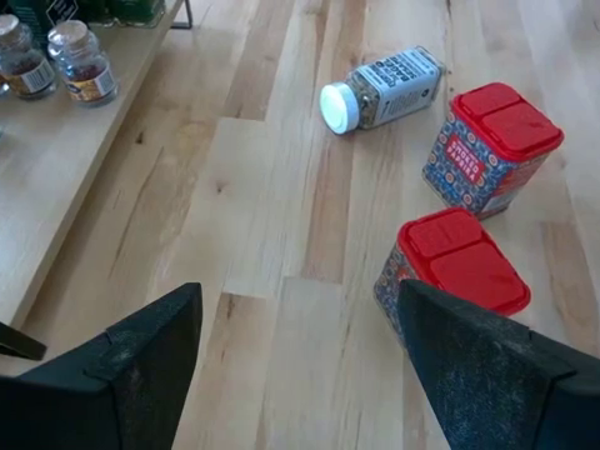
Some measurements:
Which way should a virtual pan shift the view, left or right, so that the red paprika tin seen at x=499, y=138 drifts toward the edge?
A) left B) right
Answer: A)
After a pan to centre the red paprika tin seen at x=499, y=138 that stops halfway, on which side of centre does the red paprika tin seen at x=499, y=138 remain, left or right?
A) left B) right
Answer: B)
